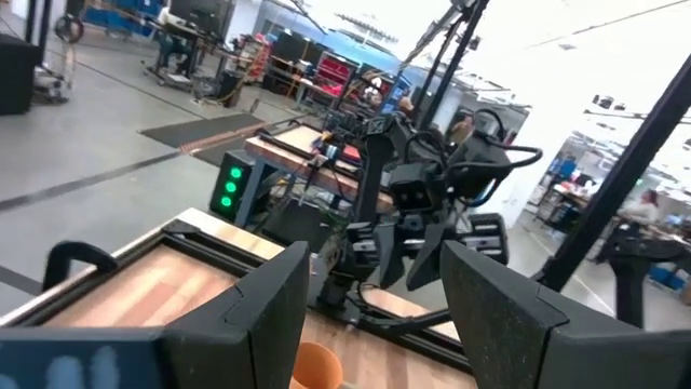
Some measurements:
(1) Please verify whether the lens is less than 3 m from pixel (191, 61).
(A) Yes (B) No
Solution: (B) No
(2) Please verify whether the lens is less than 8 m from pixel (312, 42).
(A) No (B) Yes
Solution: (B) Yes
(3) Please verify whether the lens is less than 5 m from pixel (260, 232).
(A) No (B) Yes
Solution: (B) Yes
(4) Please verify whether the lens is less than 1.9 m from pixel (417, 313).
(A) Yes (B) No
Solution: (A) Yes
